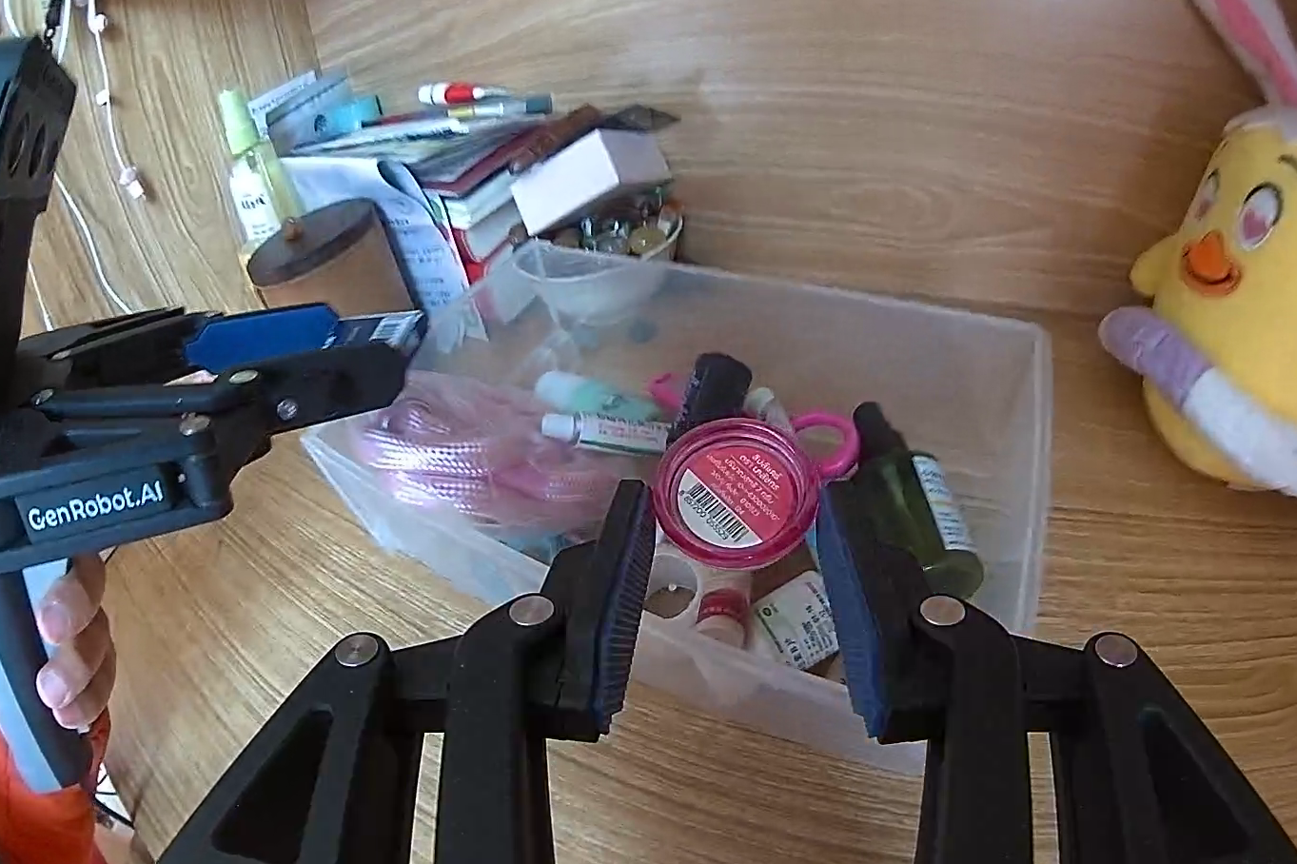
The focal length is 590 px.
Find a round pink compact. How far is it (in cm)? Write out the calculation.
Pixel: (738, 495)
Endpoints: (680, 549), (789, 440)
Span in the image = √((789 − 680)² + (549 − 440)²) = 154 px
Actual span ≈ 3.3 cm
Depth = focal length × actual span / span in the image = 590 × 3.3 / 154 = 12.6 cm
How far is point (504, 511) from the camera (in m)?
0.172
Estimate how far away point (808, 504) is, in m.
0.118
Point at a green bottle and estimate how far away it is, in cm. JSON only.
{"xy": [913, 507], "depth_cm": 18.7}
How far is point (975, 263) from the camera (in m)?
0.339
